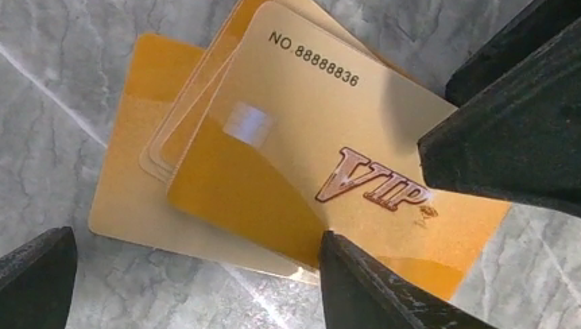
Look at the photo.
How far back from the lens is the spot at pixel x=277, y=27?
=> 5.5 inches
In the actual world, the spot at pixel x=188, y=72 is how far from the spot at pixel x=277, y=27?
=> 1.0 inches
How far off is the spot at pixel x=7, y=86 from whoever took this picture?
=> 5.3 inches
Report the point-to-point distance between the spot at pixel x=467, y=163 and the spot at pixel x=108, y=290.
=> 3.8 inches
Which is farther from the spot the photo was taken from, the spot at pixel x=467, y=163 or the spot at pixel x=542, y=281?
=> the spot at pixel x=542, y=281
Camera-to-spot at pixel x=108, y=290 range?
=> 6.1 inches
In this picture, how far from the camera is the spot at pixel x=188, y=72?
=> 5.7 inches
